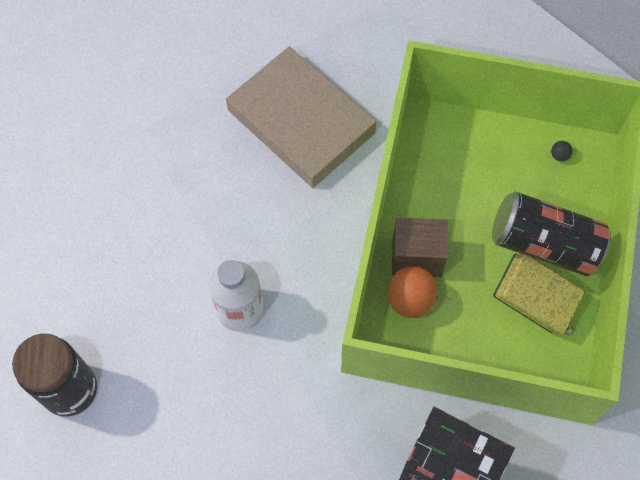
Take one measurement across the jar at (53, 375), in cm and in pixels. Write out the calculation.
Real size ~ 6.4 cm
Opposite edges: (33, 396), (76, 353)
Apparent size = sqrt((76 - 33)**2 + (396 - 353)**2) = 61 px
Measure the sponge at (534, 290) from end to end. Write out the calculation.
Real size ~ 9.7 cm
Opposite edges: (505, 272), (573, 315)
Apparent size = sqrt((573 - 505)**2 + (315 - 272)**2) = 80 px
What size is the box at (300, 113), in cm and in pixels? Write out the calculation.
Real size ~ 16.7 cm
Opposite edges: (256, 73), (347, 157)
Apparent size = sqrt((347 - 256)**2 + (157 - 73)**2) = 124 px
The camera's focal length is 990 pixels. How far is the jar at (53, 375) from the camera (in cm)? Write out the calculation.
Depth = focal length * real size / apparent size = 990 * 6.4 / 61 = 103.9 cm
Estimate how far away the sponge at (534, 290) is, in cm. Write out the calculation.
Depth = focal length * real size / apparent size = 990 * 9.7 / 80 = 120.0 cm
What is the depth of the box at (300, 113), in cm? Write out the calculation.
Depth = focal length * real size / apparent size = 990 * 16.7 / 124 = 133.3 cm
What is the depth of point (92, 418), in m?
1.175
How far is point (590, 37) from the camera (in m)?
2.113
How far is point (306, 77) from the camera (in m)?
1.312
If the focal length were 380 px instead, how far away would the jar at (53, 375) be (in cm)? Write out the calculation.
Depth = focal length * real size / apparent size = 380 * 6.4 / 61 = 39.9 cm
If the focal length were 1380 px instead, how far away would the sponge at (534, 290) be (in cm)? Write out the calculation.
Depth = focal length * real size / apparent size = 1380 * 9.7 / 80 = 167.3 cm
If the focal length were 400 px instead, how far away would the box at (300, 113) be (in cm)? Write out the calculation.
Depth = focal length * real size / apparent size = 400 * 16.7 / 124 = 53.9 cm
